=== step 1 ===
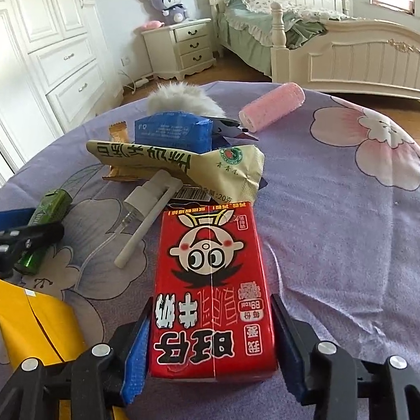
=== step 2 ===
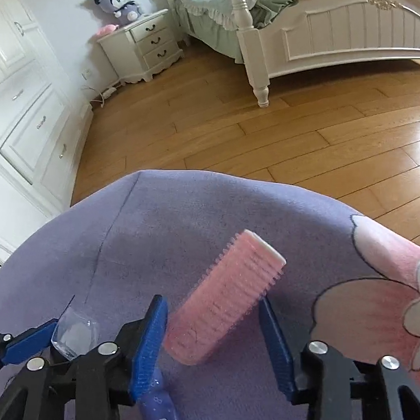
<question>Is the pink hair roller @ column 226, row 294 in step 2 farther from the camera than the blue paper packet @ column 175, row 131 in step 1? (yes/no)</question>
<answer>no</answer>
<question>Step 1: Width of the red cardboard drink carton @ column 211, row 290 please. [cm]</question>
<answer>4.8</answer>
